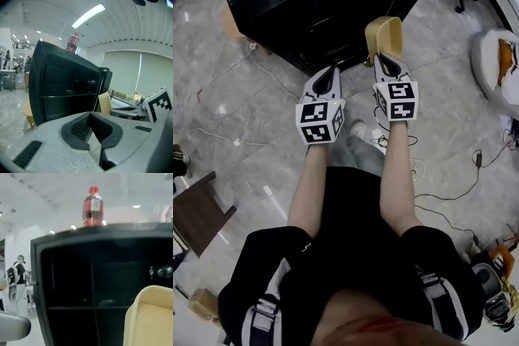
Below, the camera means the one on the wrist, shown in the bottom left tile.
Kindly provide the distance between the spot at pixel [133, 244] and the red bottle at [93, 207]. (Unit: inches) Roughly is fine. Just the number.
6
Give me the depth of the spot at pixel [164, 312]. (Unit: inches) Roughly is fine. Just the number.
5
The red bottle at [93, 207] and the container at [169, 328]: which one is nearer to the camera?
container
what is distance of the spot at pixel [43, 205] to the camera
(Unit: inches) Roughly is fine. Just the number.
126
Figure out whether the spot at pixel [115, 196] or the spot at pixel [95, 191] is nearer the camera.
spot at pixel [95, 191]
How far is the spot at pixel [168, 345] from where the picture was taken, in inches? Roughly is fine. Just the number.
4
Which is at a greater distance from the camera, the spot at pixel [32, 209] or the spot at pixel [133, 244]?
spot at pixel [32, 209]
